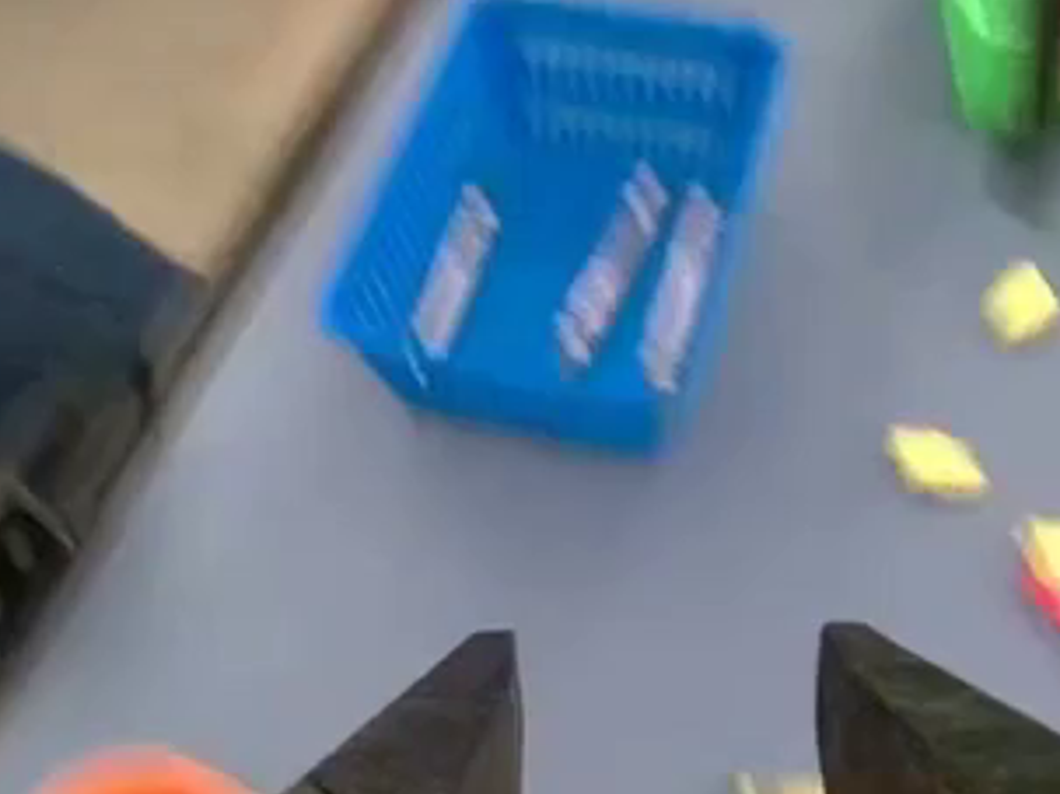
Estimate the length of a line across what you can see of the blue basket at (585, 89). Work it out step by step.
Physical size ≈ 11.9 cm
Edges: (391, 164), (732, 255)
Apparent size = √((732 - 391)² + (255 - 164)²) = 353 px
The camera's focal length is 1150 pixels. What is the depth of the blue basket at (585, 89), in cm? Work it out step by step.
Depth = focal length × physical size / apparent size = 1150 × 11.9 / 353 = 38.8 cm
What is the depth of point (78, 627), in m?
0.356
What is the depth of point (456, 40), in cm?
38.1
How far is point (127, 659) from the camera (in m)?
0.350
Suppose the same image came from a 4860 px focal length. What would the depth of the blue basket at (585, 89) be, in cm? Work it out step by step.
Depth = focal length × physical size / apparent size = 4860 × 11.9 / 353 = 163.8 cm
